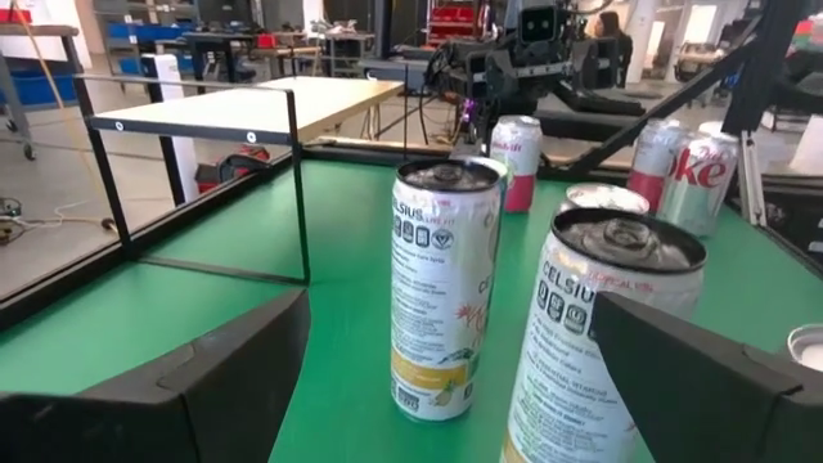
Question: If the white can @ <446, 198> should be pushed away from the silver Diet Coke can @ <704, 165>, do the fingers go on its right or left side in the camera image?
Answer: Right

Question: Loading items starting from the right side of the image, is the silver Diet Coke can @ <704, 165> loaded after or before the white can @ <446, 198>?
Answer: Before

